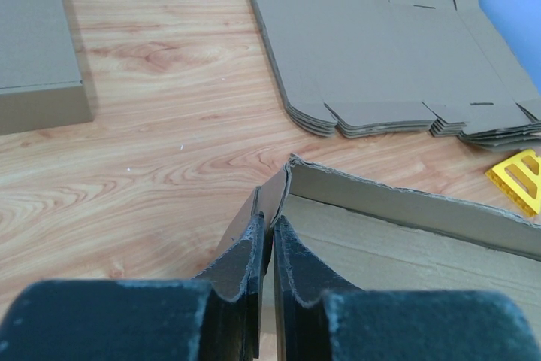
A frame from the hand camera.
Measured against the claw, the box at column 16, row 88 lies left.
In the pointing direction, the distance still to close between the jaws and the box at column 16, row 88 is 16.8 centimetres.
